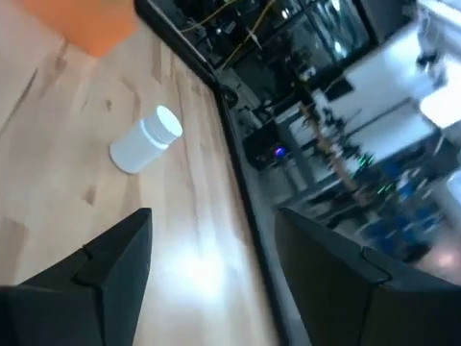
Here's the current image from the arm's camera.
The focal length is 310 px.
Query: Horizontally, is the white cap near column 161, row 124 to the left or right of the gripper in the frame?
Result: Left
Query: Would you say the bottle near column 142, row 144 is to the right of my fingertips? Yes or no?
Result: No
